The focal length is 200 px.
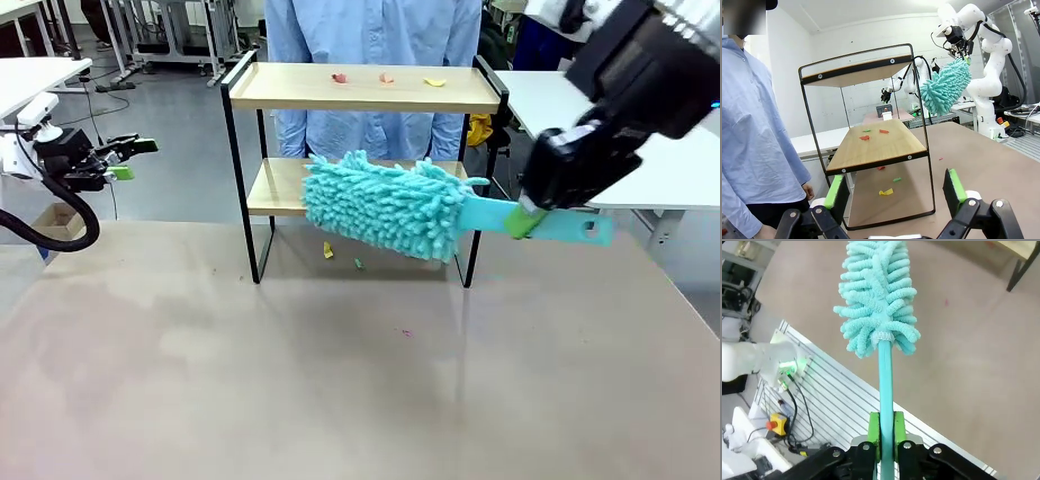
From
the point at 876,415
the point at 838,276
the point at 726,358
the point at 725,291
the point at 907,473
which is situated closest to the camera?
the point at 907,473

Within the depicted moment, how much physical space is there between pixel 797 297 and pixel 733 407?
8.214 ft

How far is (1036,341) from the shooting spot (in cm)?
38.0

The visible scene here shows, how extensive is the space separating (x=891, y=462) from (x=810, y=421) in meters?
0.721

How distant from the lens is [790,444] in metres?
0.776

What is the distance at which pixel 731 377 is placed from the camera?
0.459 metres

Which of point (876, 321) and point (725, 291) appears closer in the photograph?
point (876, 321)

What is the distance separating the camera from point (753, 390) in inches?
76.79

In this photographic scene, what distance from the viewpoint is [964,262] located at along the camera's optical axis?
0.433 meters

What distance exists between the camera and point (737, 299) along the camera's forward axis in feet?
5.400

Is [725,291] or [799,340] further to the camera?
[725,291]

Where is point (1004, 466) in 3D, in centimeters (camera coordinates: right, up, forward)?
(33.3, -27.6, 40.2)

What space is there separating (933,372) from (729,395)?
287.1cm

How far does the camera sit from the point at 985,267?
16.38 inches

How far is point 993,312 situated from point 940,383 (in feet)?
0.718

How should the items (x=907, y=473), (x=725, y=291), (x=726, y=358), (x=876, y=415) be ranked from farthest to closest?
(x=725, y=291), (x=726, y=358), (x=876, y=415), (x=907, y=473)

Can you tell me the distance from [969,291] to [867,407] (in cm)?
49.0

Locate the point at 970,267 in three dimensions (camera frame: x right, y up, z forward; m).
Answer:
(0.226, 0.234, 0.429)

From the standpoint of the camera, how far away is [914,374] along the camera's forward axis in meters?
0.482

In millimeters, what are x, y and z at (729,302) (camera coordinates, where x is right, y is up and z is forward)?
(-1618, 639, 1626)

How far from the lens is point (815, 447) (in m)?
0.730

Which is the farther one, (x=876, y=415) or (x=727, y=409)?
(x=727, y=409)

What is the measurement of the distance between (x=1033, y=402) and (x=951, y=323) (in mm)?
292
